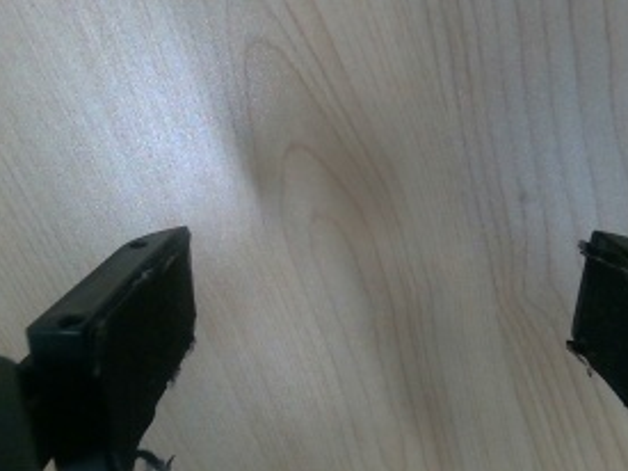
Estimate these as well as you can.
Looking at pixel (608, 136) and pixel (551, 360), the one further back is pixel (551, 360).
Pixel (124, 51) and pixel (576, 266) sit about 15 cm from each other.
The distance from pixel (608, 136) to pixel (304, 268) is 10 cm.
The estimated depth of pixel (304, 268) from the camera is 15 cm.
Pixel (124, 51) has a depth from the camera of 13 cm.
The distance from the camera to pixel (364, 74) is 13 cm.
The segment joining pixel (551, 360) and pixel (364, 74) has a length of 11 cm.
The z-distance from the camera to pixel (576, 266) is 15 cm.
